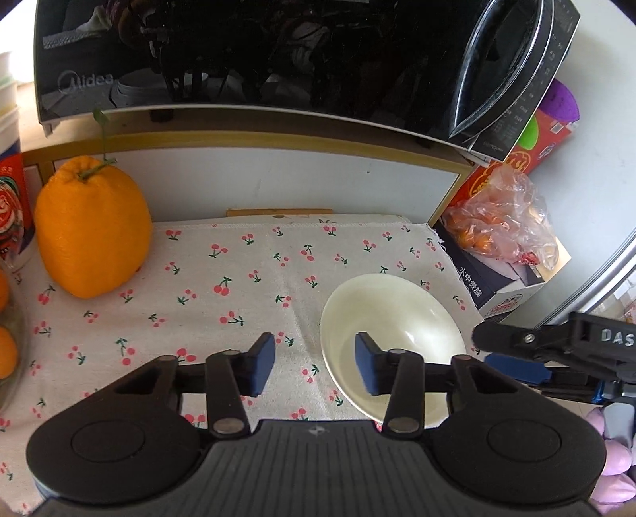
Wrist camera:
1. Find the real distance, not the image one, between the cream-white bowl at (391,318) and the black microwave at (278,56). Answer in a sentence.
That's roughly 20 cm.
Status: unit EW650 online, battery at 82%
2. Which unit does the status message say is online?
Unit EW650
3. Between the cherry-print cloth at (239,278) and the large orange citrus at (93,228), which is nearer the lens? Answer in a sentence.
I'd say the large orange citrus.
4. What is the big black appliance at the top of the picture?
It is a Midea microwave.
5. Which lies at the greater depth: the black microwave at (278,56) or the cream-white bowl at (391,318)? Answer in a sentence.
The cream-white bowl is more distant.
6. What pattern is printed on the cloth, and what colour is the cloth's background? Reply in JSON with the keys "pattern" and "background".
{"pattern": "small red cherries with green stems", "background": "white"}
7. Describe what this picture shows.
A black gripper reaches over a patterned cloth holding a pale bowl and an orange fruit with a stem, with a microwave above and some boxes and a plastic bag off to the right.
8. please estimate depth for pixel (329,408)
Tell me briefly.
Close to 18 cm.
